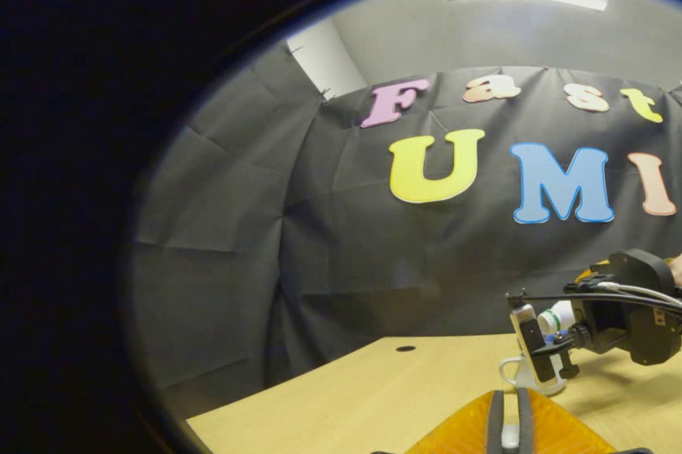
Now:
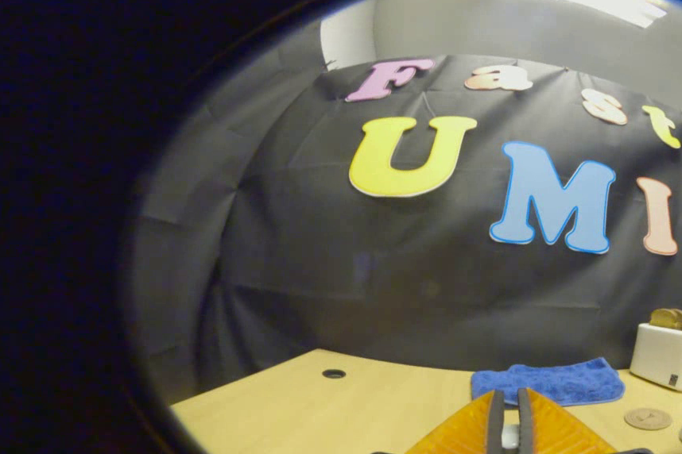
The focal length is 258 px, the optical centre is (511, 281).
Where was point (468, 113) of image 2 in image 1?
[475, 125]
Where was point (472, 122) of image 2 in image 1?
[481, 132]
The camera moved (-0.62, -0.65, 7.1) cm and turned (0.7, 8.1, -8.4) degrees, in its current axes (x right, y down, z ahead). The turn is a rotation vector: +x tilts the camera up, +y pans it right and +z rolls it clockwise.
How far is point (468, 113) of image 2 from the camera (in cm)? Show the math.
In image 1: (475, 125)
Lens distortion: too large to triangulate
Estimated depth ≈ 66.0 cm
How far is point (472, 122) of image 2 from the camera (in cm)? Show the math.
In image 1: (481, 132)
Lens distortion: too large to triangulate
Estimated depth ≈ 66.0 cm
